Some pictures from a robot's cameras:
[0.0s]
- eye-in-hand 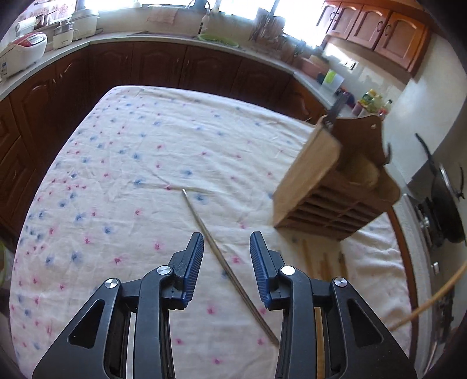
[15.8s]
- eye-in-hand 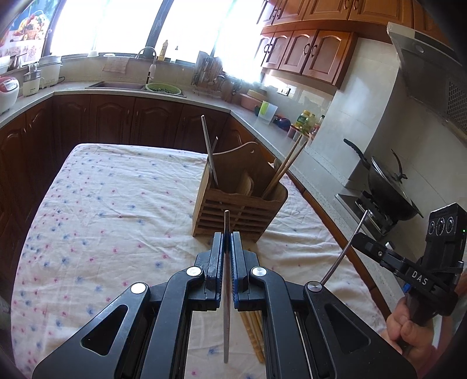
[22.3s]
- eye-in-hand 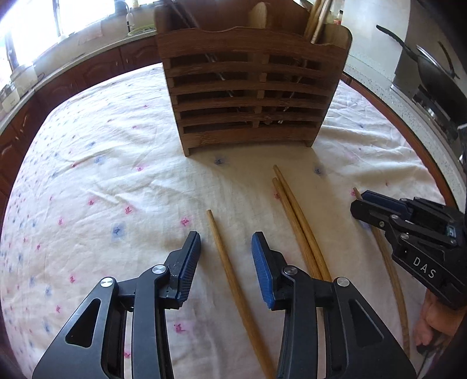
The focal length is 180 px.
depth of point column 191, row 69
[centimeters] About 10.3 cm
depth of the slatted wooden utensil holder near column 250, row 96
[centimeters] About 12.9 cm
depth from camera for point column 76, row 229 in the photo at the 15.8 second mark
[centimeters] About 24.5 cm
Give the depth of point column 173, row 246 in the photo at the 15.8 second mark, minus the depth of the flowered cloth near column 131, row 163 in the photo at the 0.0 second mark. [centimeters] 7.8 cm
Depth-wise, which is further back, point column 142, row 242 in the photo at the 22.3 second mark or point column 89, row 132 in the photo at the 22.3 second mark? Point column 89, row 132 in the photo at the 22.3 second mark
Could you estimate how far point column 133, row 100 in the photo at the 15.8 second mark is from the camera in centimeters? About 102.0 cm
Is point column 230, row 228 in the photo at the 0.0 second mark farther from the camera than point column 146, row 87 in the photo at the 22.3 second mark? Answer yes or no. No
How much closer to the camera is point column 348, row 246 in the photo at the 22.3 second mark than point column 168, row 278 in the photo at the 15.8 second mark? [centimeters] 13.5 cm
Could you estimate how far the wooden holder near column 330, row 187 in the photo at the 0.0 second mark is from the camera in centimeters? About 16.6 cm
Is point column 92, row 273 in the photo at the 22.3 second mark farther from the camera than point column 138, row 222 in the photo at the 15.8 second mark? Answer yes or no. No
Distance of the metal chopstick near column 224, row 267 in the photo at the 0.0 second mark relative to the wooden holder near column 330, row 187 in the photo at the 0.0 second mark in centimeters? About 14.2 cm
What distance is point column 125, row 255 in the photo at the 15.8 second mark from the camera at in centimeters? About 25.6 cm
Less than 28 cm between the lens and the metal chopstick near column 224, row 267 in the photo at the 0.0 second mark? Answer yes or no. Yes
